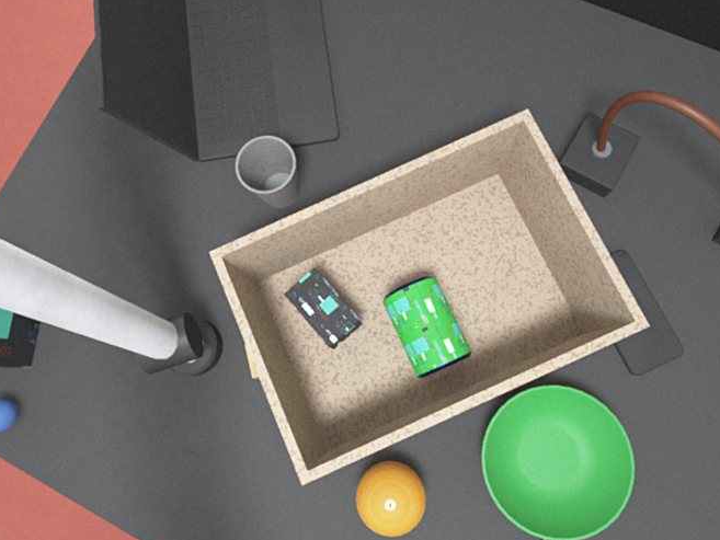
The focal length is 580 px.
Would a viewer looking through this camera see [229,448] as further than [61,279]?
Yes

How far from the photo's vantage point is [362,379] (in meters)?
0.75

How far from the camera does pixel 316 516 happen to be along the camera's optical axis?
2.385 feet

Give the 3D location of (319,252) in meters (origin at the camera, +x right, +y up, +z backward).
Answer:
(-0.055, 0.024, -0.777)

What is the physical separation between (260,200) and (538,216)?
375 millimetres

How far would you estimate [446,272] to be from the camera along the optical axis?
77.0 centimetres

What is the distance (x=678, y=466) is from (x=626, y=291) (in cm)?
27.8

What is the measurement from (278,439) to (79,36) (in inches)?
65.75

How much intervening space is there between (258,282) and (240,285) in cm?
12.8

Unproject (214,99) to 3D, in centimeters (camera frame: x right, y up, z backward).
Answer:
(-21.1, 24.7, -82.9)

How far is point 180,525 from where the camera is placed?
0.74 m

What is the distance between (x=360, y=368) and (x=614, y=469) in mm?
327

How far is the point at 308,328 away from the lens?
0.77 m

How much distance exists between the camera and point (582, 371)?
2.421 feet

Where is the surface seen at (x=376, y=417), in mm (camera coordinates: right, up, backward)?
(21, -189, -741)

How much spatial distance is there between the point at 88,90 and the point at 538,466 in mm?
823

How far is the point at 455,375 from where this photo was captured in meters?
0.74

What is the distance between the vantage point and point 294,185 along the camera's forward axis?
2.448ft

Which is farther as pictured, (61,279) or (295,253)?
(295,253)

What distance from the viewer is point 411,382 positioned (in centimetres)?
74.7
